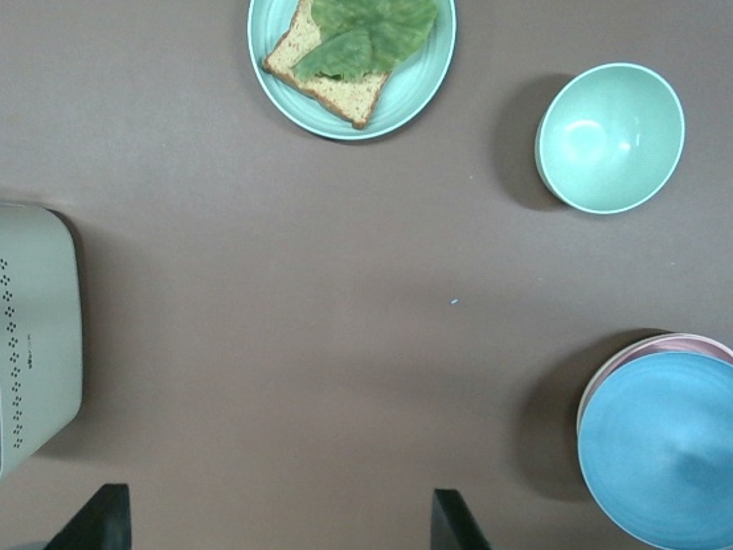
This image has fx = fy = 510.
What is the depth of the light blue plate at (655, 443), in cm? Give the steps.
Physical size ≈ 21.2 cm
Opposite edges: (655, 354), (655, 545)
Size in the image = 545 − 354 = 191 px
Distance = focal length × physical size / size in the image = 510 × 21.2 / 191 = 56.6 cm
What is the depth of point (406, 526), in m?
0.620
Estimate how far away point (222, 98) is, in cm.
52.2
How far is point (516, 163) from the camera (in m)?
0.531
